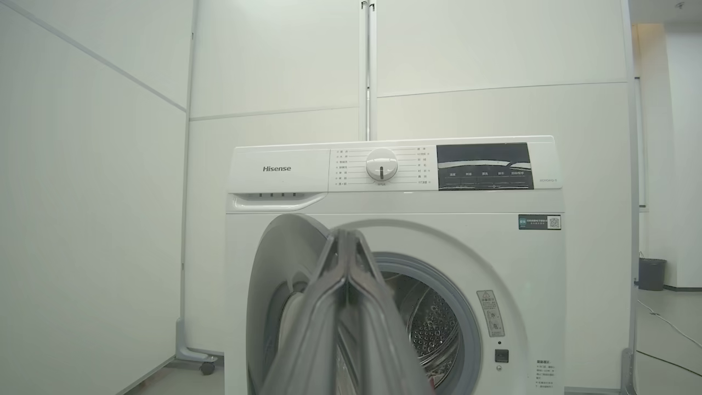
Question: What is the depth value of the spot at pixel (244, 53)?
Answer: 1066 millimetres

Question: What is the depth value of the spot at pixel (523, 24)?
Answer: 888 millimetres

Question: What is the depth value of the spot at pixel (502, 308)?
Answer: 429 millimetres

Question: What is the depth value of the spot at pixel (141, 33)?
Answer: 887 millimetres

